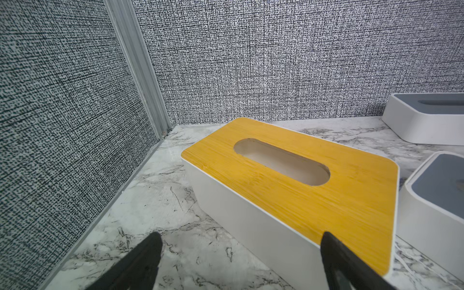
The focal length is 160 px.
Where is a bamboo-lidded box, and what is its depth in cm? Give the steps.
Position in the image: (284, 185)
Edges: (189, 180), (393, 237)
Span in pixels = √((393 - 189)² + (237 - 180)²) = 212 px
Real span ≈ 19.0 cm
Distance from the camera = focal length × real span / span in pixels = 160 × 19.0 / 212 = 14.3 cm
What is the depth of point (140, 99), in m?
0.449
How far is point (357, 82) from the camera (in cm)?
44.4
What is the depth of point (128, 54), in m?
0.413
